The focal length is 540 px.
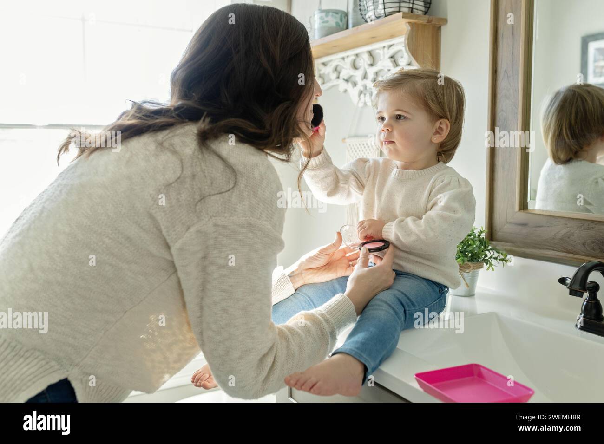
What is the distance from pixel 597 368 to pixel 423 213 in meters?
0.49

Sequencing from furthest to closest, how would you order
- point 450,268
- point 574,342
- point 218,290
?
1. point 450,268
2. point 574,342
3. point 218,290

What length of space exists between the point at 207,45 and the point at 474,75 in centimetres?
90

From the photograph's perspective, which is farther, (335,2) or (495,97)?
(335,2)

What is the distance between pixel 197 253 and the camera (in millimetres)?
746

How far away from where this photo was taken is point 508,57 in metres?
1.35

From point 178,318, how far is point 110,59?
1.54 m

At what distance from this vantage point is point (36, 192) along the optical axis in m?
1.96

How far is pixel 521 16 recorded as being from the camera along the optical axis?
51.6 inches

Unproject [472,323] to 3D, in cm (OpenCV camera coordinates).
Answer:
(39, 23, 121)

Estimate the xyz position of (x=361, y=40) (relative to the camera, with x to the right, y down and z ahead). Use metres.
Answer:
(0.19, -0.59, 1.74)

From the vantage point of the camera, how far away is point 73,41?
1.99 meters

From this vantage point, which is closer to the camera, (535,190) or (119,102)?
(535,190)

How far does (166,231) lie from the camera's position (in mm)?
744

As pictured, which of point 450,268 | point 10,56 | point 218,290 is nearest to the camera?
point 218,290

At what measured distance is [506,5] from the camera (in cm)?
135

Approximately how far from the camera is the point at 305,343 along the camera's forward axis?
0.88m

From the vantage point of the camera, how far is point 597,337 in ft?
3.54

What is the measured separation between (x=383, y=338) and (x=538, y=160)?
0.65 metres

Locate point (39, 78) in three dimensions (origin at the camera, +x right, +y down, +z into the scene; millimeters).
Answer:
(-946, -519, 1935)

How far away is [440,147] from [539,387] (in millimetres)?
608

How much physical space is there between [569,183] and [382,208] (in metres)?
0.44
